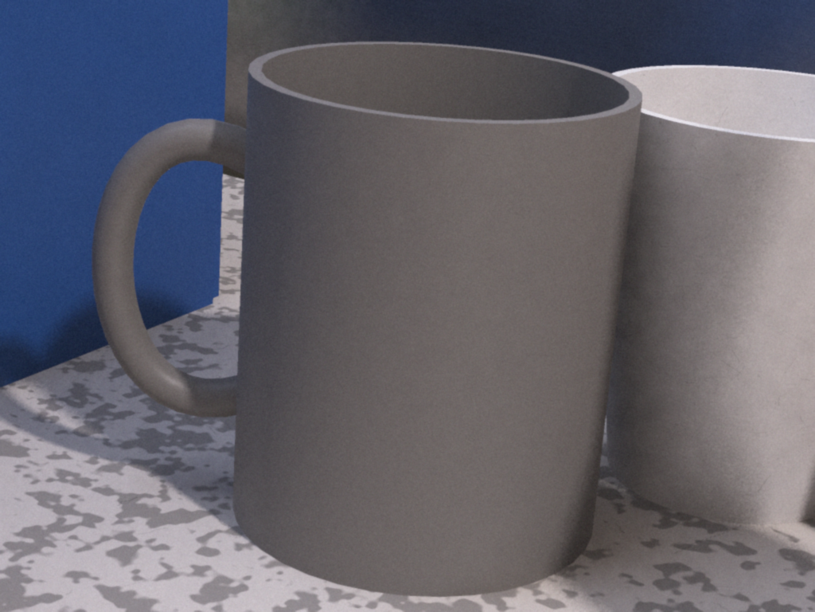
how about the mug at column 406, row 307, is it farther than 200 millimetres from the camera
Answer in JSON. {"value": true}
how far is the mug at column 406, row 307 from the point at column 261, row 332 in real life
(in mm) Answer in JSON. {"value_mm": 41}
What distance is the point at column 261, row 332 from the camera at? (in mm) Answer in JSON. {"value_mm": 375}
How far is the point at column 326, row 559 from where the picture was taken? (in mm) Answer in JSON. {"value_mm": 376}
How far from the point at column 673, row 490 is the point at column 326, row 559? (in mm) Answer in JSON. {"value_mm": 100}
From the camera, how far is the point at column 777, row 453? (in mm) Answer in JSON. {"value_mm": 411}
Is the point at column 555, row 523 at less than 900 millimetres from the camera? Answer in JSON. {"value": true}
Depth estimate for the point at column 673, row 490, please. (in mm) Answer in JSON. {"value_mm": 423}
